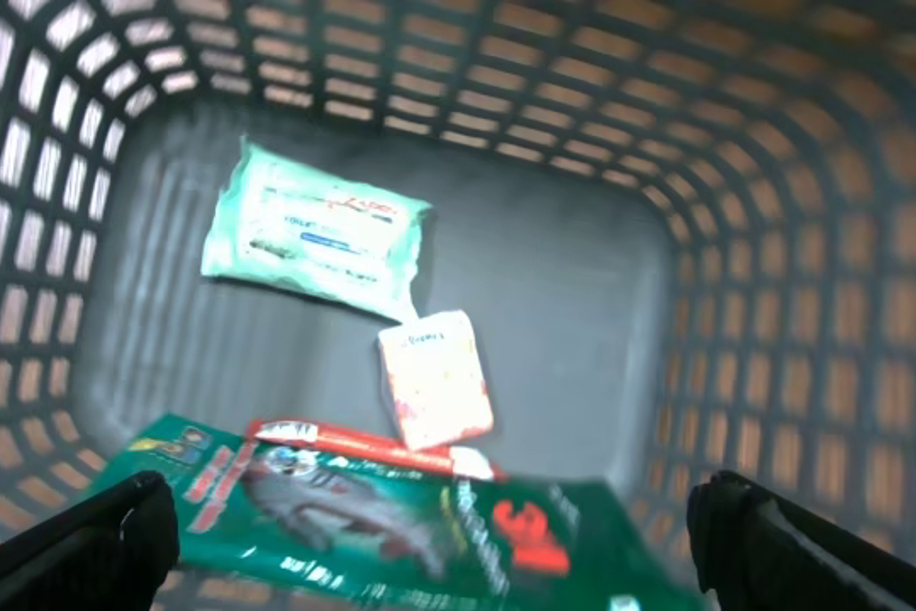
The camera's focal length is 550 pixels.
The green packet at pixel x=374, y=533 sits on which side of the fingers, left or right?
Left

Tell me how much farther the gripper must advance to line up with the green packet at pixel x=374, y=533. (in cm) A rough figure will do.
11 cm

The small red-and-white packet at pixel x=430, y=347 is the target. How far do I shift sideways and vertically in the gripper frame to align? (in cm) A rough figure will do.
Left: 1 cm, then down: 9 cm

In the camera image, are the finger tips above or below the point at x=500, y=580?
Above

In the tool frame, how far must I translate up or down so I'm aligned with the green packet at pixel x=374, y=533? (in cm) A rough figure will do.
Down: 13 cm

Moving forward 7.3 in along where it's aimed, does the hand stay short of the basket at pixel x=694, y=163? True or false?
True

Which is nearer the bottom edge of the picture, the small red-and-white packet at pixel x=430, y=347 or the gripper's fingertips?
The gripper's fingertips

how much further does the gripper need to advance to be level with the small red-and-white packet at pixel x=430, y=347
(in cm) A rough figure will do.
21 cm

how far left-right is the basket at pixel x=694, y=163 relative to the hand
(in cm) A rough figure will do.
Right: 14 cm

